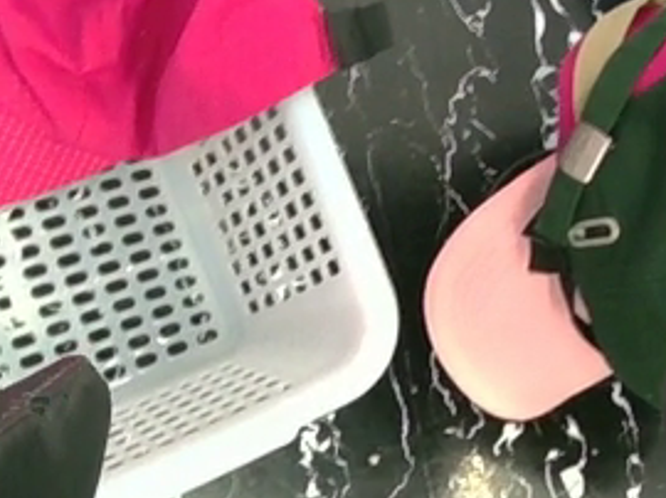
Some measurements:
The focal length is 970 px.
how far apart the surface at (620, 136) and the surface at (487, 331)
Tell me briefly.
Around 132 millimetres.
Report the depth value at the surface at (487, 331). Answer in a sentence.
The surface at (487, 331) sits about 475 millimetres away.
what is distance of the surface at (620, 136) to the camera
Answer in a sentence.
Its depth is about 383 millimetres.
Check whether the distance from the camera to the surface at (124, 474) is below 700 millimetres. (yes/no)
yes
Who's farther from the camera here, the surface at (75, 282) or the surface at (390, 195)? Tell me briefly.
the surface at (390, 195)
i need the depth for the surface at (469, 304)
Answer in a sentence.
It's roughly 470 millimetres from the lens.
